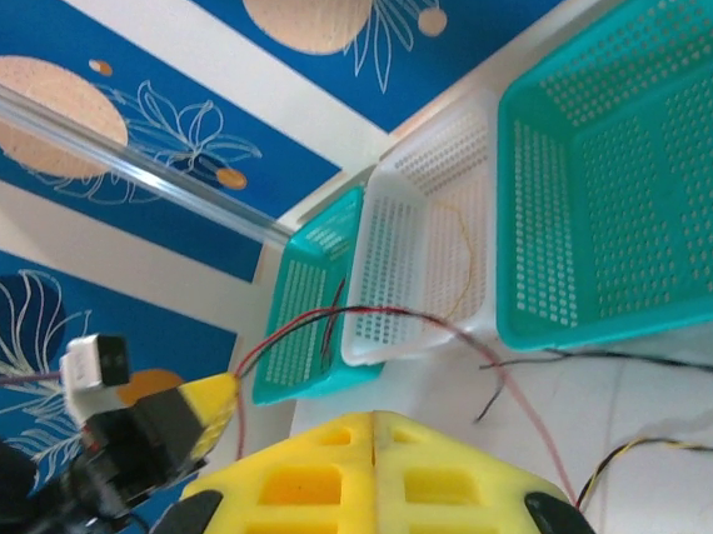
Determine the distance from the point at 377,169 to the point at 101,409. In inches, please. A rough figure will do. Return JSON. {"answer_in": 22}
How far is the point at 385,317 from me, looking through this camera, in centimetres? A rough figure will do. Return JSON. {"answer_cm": 71}
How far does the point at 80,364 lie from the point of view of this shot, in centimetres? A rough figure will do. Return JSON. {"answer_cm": 36}
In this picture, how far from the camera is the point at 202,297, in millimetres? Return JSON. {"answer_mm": 946}
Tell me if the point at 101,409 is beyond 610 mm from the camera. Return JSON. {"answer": false}
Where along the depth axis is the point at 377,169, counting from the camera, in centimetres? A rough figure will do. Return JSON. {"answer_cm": 81}
